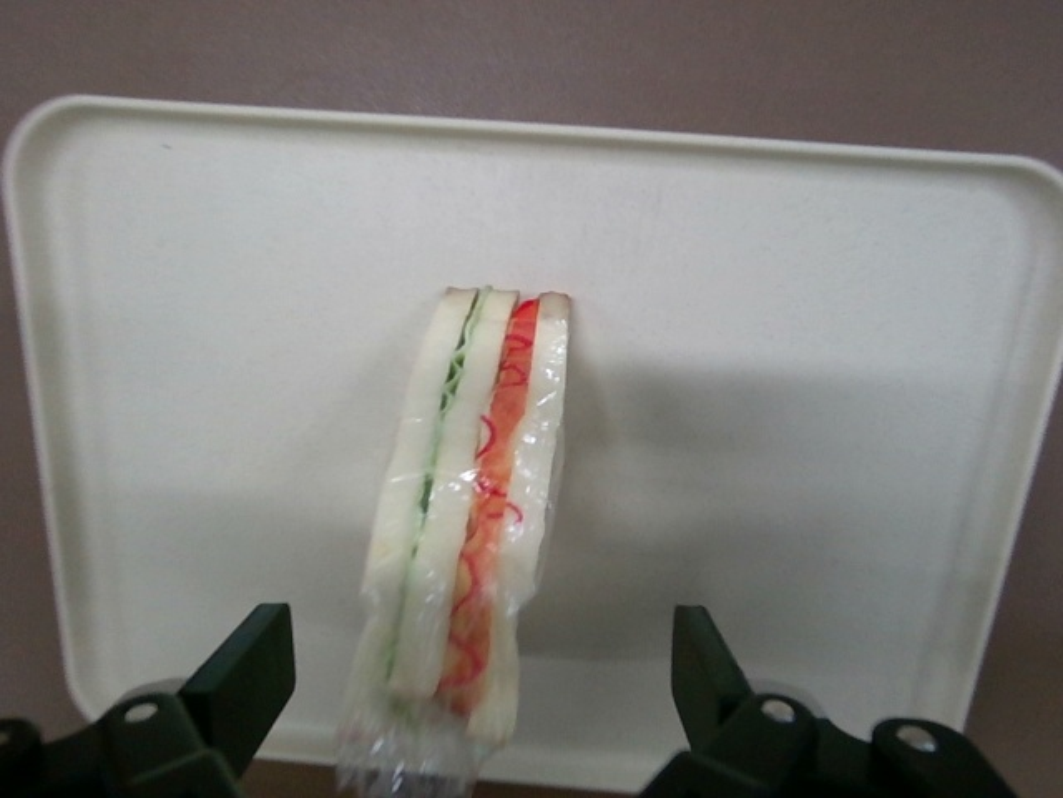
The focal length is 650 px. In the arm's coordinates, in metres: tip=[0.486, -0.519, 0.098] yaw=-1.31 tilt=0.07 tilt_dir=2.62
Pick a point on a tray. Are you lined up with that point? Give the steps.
Tray: pixel (798, 333)
Where the gripper would land: (488, 614)
Gap right in the image ≈ 0.105 m
Gap up in the image ≈ 0.062 m
Image right, in the arm's axes = (cos(yaw), sin(yaw)) = (cos(-1.31), sin(-1.31)) = (0.258, -0.966)
Image up, in the arm's axes = (-sin(yaw), cos(yaw)) = (0.966, 0.258)
Move = gap right × image right + gap up × image up = 0.105 × (0.258, -0.966) + 0.062 × (0.966, 0.258) = (0.087, -0.085) m
Goal = tip + move = (0.486, -0.519) + (0.087, -0.085) = (0.573, -0.604) m
Length of the move = √(0.087² + (-0.085)²) = 0.122 m
Lined up (within 0.02 m)? 0.122 ≥ 0.02, so no
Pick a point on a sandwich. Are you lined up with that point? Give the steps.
Sandwich: pixel (467, 532)
Where the gripper would land: (488, 614)
Gap right in the image ≈ -0.005 m
Gap up in the image ≈ 0.020 m
Image right, in the arm's axes = (cos(yaw), sin(yaw)) = (cos(-1.31), sin(-1.31)) = (0.258, -0.966)
Image up, in the arm's axes = (-sin(yaw), cos(yaw)) = (0.966, 0.258)
Move = gap right × image right + gap up × image up = -0.005 × (0.258, -0.966) + 0.020 × (0.966, 0.258) = (0.018, 0.010) m
Goal = tip + move = (0.486, -0.519) + (0.018, 0.010) = (0.504, -0.509) m
Length of the move = √(0.018² + 0.010²) = 0.021 m
Lined up (within 0.02 m)? 0.021 ≥ 0.02, so no
